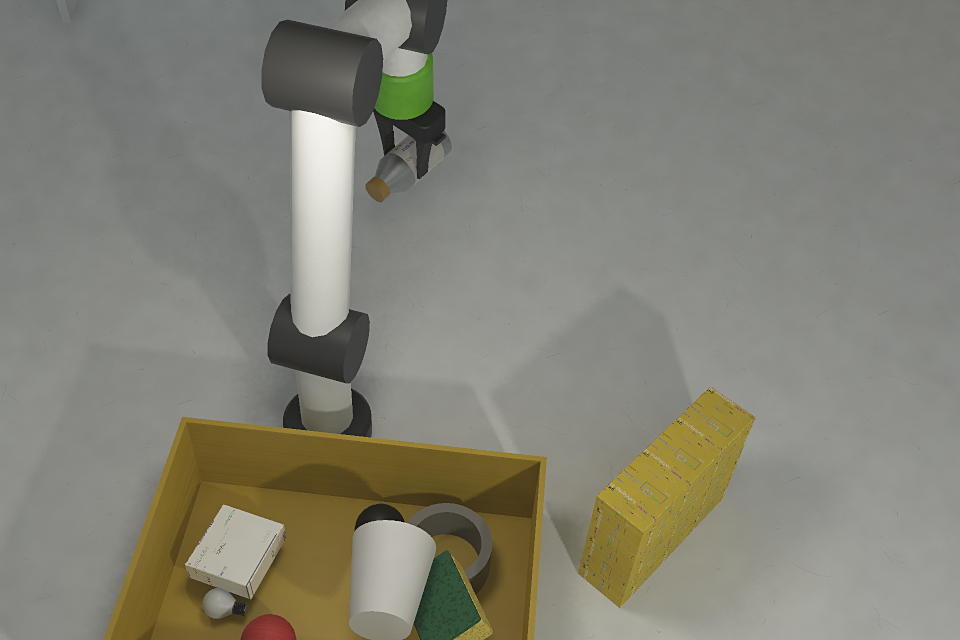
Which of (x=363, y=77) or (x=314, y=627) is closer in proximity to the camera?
(x=363, y=77)

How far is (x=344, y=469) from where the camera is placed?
1208 mm

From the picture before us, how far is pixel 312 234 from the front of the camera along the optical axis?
1.063 m

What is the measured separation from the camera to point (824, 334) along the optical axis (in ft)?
4.797

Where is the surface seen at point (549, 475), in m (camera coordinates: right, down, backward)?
(0.083, 0.186, -1.290)

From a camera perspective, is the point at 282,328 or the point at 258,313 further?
the point at 258,313

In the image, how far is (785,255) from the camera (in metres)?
1.561

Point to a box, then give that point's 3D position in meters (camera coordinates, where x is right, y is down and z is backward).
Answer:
(236, 551), at (-0.259, 0.246, -1.143)

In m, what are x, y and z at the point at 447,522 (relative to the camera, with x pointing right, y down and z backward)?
(-0.036, 0.227, -1.207)

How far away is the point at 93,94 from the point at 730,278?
1044 millimetres

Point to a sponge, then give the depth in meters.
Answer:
(450, 605), 1.063 meters

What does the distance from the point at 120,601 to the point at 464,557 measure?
14.66 inches

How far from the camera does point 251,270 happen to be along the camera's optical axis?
1.490 metres

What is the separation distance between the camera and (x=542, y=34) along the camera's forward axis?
1.905m

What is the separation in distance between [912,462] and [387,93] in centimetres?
77.8

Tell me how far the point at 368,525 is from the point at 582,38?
112.7 cm

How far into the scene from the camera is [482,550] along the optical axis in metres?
1.161

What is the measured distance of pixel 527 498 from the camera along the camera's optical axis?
1215mm
